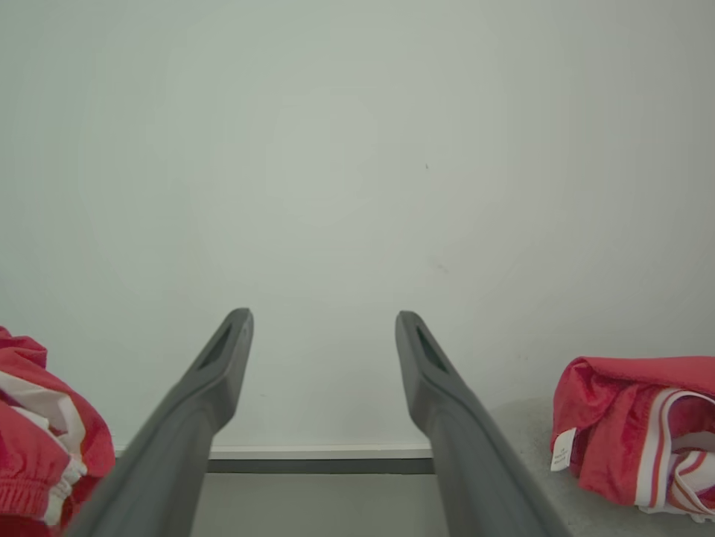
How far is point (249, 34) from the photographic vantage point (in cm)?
49.9

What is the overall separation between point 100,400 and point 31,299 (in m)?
0.24

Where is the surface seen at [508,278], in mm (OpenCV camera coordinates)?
(236, 16, 592)

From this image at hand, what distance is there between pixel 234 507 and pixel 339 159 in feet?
2.15

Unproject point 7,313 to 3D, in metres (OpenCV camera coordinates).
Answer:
(-0.699, 0.091, 0.655)

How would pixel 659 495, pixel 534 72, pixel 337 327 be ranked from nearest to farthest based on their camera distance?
pixel 659 495 → pixel 534 72 → pixel 337 327

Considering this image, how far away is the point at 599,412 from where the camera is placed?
0.907ft

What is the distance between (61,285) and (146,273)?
182mm

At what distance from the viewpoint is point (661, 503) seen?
9.22 inches

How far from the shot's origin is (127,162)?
56.1cm

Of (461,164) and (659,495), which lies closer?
(659,495)

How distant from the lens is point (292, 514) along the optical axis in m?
0.64

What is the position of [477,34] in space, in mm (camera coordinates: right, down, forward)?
(159, -311, 491)

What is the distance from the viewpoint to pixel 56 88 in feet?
1.73

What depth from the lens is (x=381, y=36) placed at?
49.5 cm

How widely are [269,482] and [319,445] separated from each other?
12.6 centimetres

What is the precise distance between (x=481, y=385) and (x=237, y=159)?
558 millimetres

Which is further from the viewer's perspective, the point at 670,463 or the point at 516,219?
the point at 516,219

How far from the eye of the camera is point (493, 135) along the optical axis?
20.86 inches

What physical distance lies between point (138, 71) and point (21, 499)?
1.877 ft

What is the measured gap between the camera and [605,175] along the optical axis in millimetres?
539

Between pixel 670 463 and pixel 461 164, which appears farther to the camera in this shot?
pixel 461 164

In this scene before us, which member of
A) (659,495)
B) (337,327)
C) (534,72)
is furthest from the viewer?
(337,327)
